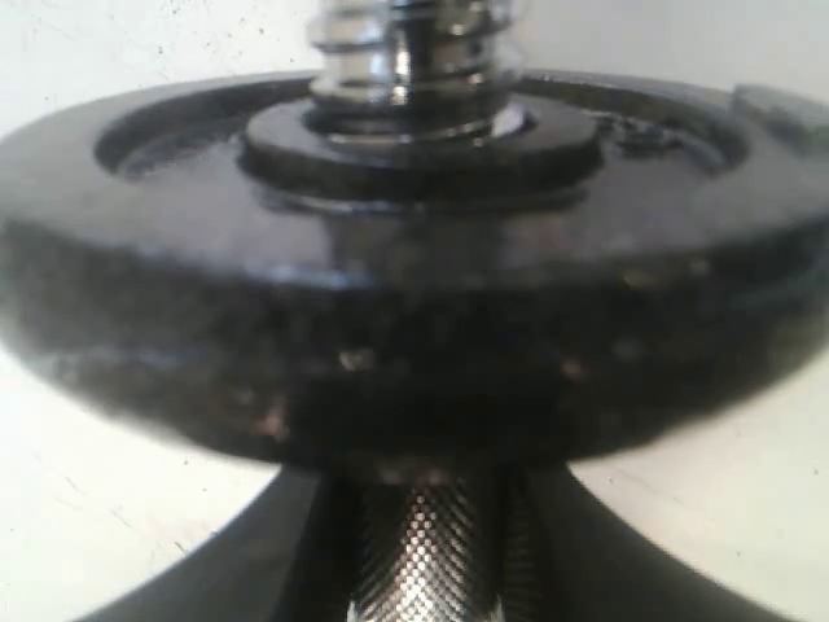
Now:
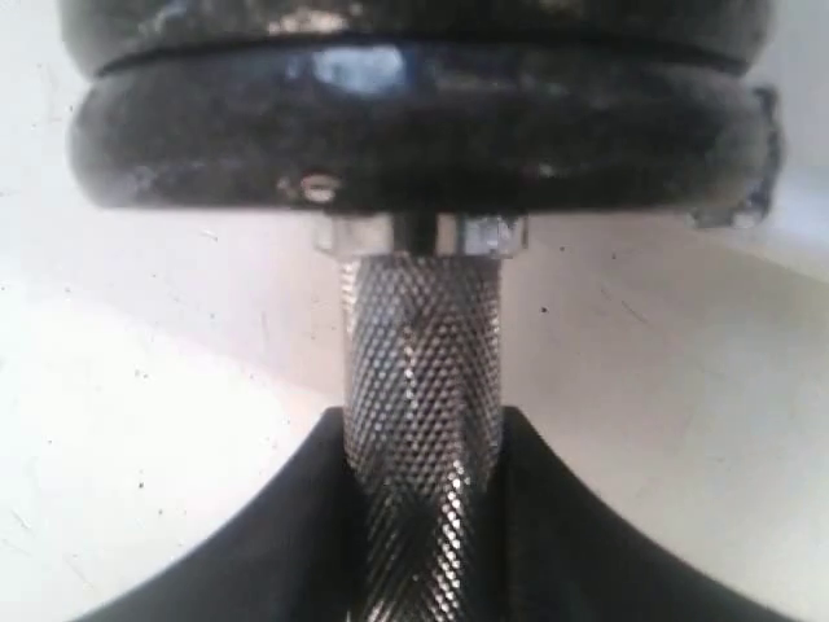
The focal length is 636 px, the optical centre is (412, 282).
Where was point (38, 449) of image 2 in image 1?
[81, 419]
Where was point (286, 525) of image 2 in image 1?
on the gripper
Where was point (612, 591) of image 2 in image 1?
on the gripper
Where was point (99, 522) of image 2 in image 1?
[138, 476]
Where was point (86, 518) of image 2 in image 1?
[127, 474]
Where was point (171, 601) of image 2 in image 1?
on the gripper
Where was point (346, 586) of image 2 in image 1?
on the gripper
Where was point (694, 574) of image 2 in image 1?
on the gripper
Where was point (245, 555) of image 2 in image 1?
on the gripper
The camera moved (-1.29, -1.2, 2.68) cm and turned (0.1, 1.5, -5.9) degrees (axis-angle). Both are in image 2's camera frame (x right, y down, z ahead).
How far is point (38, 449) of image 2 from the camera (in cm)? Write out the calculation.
In image 1: (81, 419)
Lens distortion: small
With the camera's turn undone = (81, 419) rotated by (-0.1, -1.5, 5.9) degrees = (47, 386)
Disparity in y = 386 - 449 = -63 px
Pixels from centre = 386 - 282 = 104 px
Depth = (focal length * move down - pixels from centre * move ahead) / disparity = (636 * (-1.2) - 104 * 2.68) / (-63) = (-763.2 - 278.72) / (-63) = -1041.92 / (-63) = 16.5 cm
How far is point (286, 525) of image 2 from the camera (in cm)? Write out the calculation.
In image 1: it moves with the camera, so can't triangulate
Depth ~ 7.8 cm
